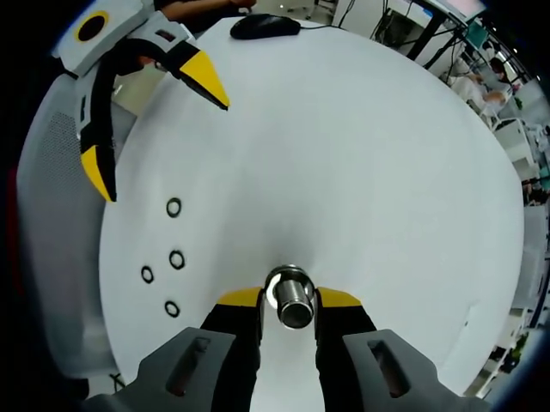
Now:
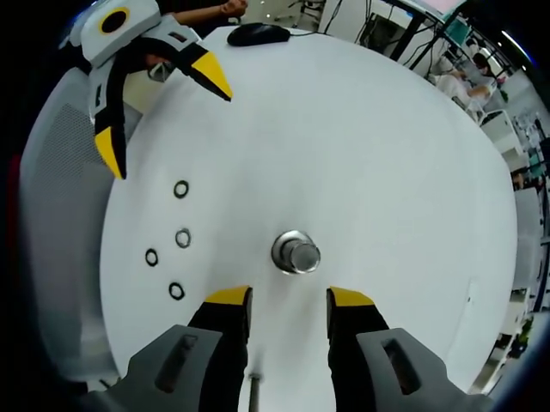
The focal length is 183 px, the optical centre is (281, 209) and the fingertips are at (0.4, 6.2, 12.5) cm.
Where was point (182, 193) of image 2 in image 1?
[175, 212]
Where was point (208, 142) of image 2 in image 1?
[203, 154]
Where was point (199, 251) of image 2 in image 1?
[194, 270]
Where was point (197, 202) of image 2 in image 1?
[191, 220]
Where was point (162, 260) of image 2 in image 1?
[157, 278]
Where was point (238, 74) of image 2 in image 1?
[240, 72]
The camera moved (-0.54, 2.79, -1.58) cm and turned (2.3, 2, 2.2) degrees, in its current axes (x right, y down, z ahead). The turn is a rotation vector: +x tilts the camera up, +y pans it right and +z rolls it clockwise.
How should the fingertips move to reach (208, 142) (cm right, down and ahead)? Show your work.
Match in image 1: (203, 154)
Lens distortion: too large to triangulate
Estimated depth ≈ 17.3 cm
Right of the camera ≈ -7.7 cm
Down from the camera ≈ -7.2 cm
From the fingertips = (right, down, depth) - fingertips = (-7.7, -7.2, 17.3) - (0.4, 6.2, 12.5) = (-8.1, -13.4, 4.8) cm
Between the fingers? no
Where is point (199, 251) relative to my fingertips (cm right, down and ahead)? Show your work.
Match in image 1: (194, 270)
Lens distortion: too large to triangulate
Estimated depth ≈ 15.3 cm
Right of the camera ≈ -7.5 cm
Down from the camera ≈ 3.9 cm
From the fingertips = (right, down, depth) - fingertips = (-7.5, 3.9, 15.3) - (0.4, 6.2, 12.5) = (-7.9, -2.3, 2.8) cm
Between the fingers? no
